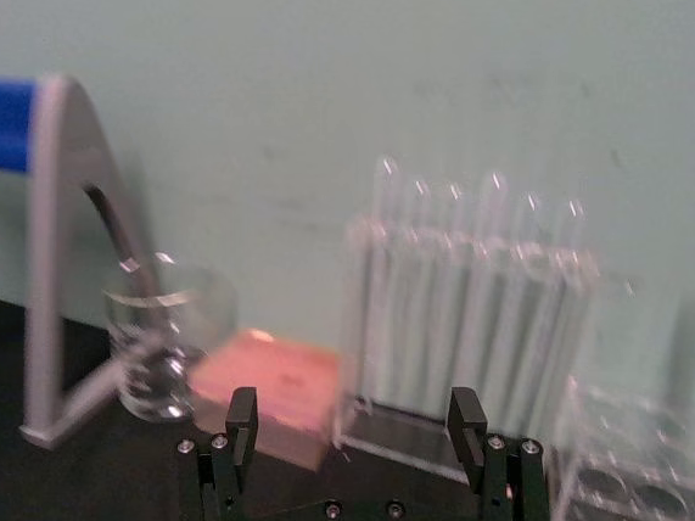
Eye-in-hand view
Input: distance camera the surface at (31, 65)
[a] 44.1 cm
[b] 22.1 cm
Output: a
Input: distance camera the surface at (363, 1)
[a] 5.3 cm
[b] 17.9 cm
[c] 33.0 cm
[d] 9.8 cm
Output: c
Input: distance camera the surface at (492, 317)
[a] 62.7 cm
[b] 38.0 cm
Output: b
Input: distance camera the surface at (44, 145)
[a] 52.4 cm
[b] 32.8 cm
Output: b
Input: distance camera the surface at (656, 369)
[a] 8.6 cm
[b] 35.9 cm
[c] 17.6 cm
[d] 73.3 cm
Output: b
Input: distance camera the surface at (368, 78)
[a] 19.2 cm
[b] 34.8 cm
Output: b
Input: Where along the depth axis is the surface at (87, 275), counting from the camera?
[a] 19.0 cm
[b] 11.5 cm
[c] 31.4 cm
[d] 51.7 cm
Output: d
